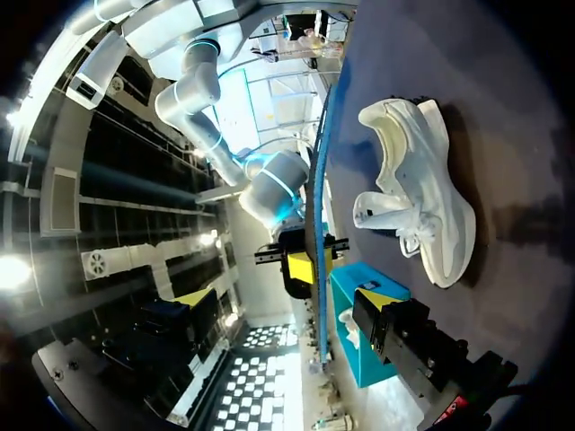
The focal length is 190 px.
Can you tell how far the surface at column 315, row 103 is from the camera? 2.877 metres
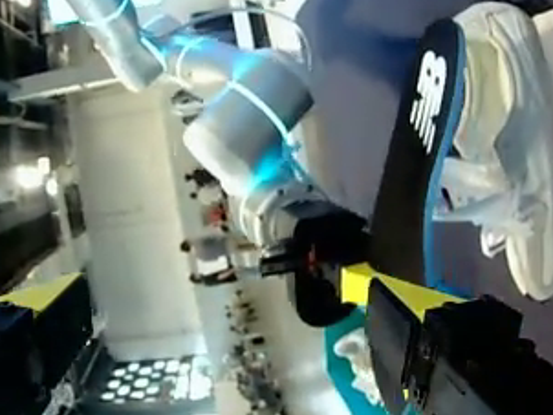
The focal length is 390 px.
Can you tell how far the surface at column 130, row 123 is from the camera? 6.608 metres
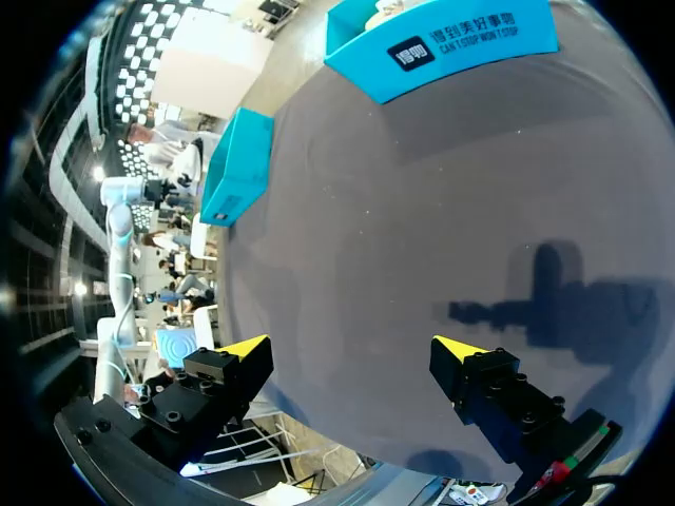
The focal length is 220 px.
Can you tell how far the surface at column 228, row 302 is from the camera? 0.801 metres
